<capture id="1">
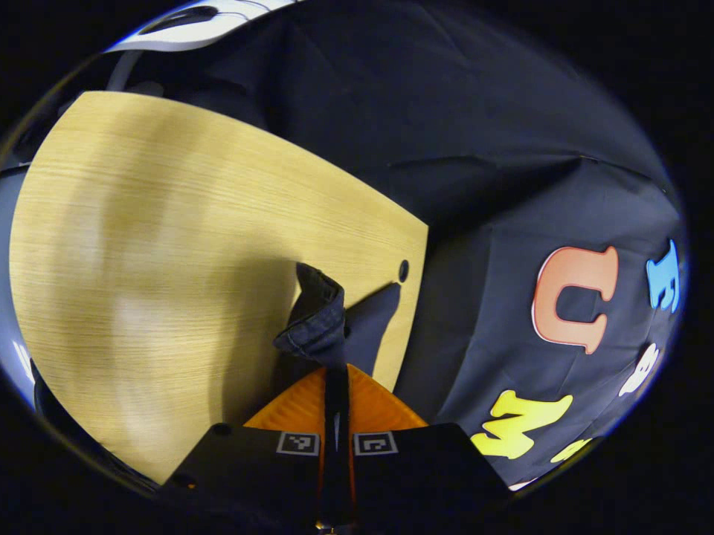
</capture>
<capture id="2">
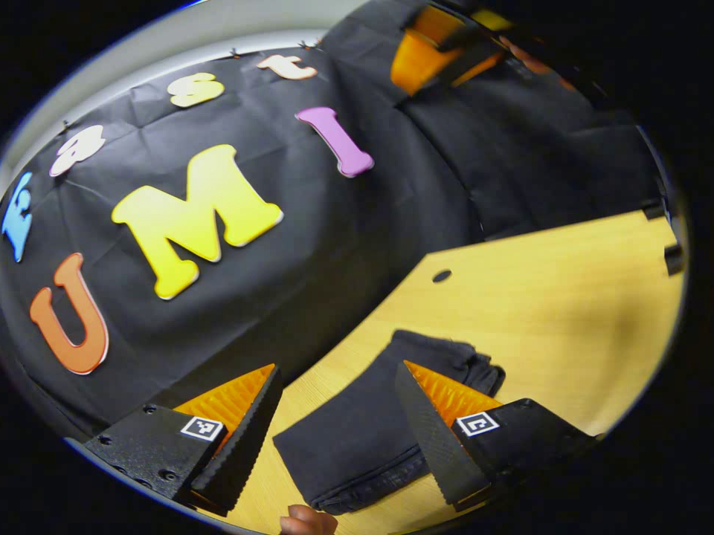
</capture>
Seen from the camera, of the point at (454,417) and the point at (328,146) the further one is the point at (328,146).
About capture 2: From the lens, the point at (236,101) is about 17.2 inches away.
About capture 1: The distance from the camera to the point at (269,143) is 8.4 inches.
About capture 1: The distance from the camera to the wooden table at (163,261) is 5.9 inches.
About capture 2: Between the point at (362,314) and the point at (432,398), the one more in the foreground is the point at (432,398).
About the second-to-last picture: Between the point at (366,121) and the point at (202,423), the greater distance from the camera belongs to the point at (366,121).
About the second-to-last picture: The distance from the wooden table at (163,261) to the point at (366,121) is 26.8 inches.
